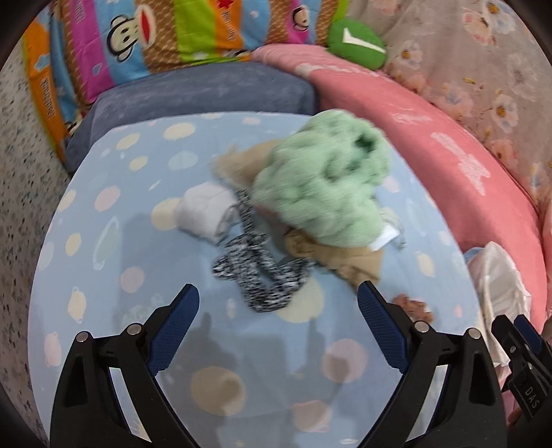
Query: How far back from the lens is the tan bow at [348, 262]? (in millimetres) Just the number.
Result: 196
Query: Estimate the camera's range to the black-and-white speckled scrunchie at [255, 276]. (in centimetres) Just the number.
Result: 18.3
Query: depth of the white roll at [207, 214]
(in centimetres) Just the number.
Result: 19.9
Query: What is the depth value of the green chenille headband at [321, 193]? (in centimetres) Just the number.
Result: 13.7
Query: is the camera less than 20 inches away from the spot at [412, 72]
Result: no
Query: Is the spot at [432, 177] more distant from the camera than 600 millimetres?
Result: no
